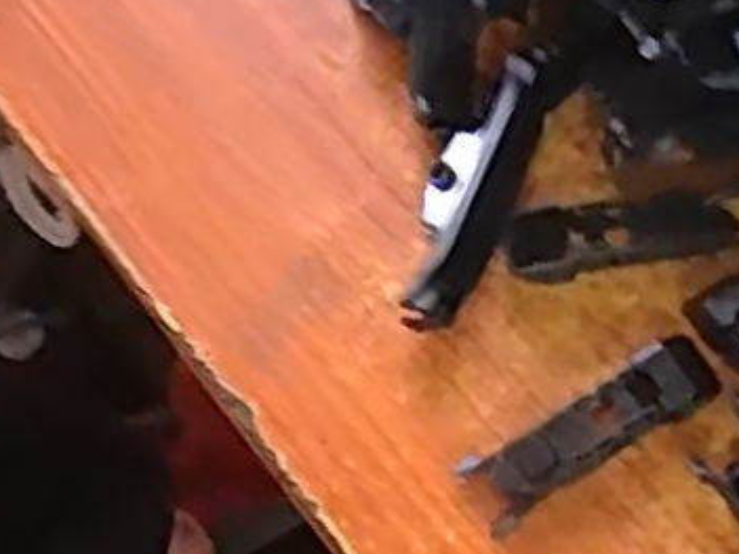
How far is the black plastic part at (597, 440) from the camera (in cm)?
33.0
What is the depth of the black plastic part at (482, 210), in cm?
35.4
